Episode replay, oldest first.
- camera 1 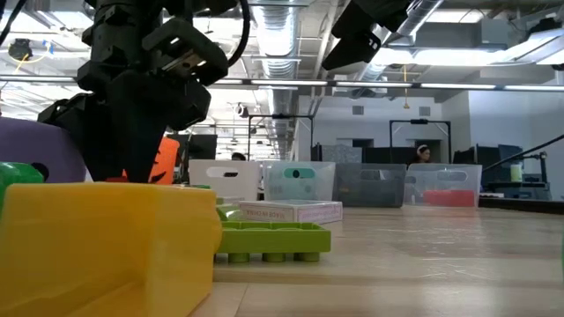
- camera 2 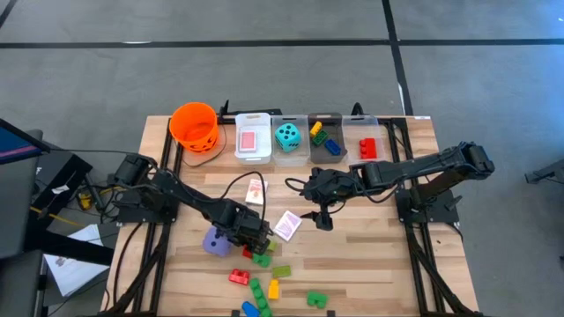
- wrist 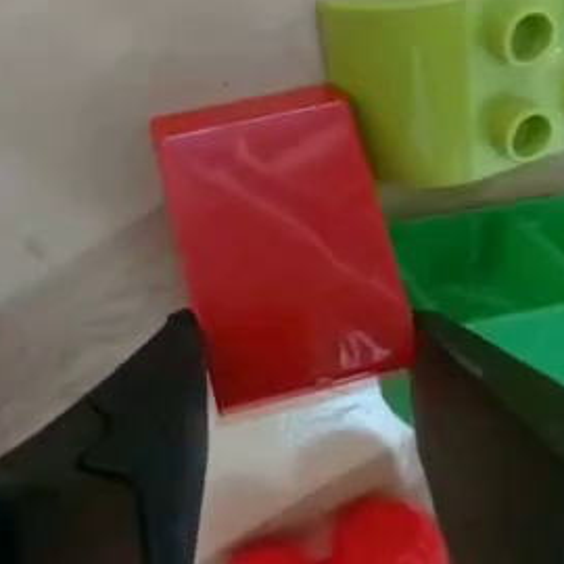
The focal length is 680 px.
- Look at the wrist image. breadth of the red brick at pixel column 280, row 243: 31 millimetres.
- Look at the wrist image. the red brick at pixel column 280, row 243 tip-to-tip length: 45 millimetres.
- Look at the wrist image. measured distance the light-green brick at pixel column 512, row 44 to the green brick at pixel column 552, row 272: 46 millimetres.
